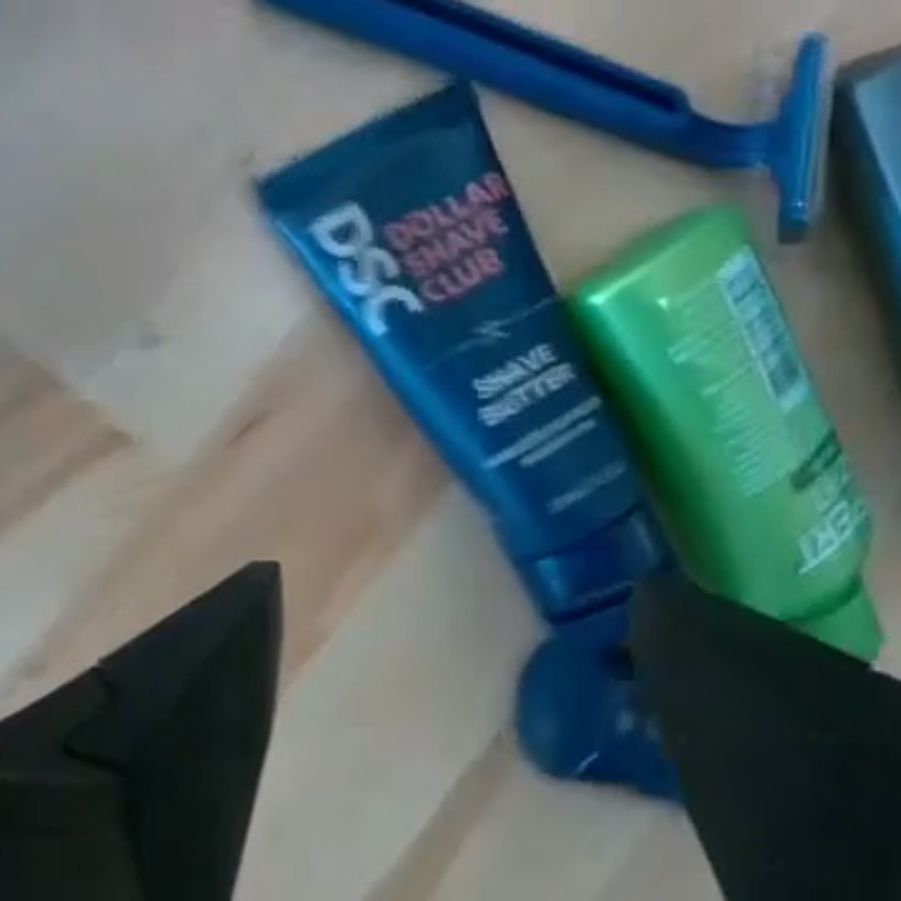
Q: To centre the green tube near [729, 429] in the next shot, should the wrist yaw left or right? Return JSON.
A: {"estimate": "right"}
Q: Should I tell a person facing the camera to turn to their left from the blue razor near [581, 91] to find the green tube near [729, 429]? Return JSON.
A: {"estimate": "yes"}
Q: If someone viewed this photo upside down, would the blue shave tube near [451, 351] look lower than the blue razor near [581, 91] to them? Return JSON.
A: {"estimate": "no"}
